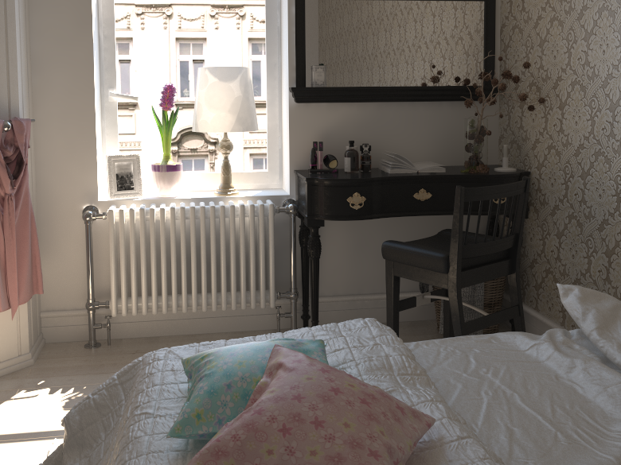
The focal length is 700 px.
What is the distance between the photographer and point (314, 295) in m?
3.37

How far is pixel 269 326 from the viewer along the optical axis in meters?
3.68

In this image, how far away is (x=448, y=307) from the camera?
3266 millimetres

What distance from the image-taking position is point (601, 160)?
2840mm

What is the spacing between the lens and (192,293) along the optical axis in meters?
3.43

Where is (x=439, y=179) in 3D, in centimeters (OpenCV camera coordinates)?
(60, -25, 332)

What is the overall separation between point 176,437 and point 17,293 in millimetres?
1913

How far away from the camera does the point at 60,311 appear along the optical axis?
11.4 feet

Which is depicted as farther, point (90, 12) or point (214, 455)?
point (90, 12)

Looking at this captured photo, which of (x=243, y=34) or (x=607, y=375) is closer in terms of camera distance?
(x=607, y=375)

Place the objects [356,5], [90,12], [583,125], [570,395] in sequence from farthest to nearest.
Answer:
[356,5], [90,12], [583,125], [570,395]

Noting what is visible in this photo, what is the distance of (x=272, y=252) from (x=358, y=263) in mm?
512

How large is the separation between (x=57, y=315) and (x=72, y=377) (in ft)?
1.61

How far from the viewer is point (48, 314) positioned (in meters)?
3.46

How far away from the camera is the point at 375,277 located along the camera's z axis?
3753 millimetres

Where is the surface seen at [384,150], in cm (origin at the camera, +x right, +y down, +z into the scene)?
(38, -42, 357)

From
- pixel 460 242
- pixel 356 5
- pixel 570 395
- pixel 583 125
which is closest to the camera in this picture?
pixel 570 395

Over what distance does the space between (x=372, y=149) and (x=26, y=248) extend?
1.73 meters

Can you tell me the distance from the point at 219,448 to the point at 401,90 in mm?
2580

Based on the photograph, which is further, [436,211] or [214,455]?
[436,211]

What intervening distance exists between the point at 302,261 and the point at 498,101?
52.6 inches

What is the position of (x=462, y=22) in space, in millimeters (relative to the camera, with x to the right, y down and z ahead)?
(788, -1088, 3570)

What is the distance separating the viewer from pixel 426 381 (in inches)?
67.6
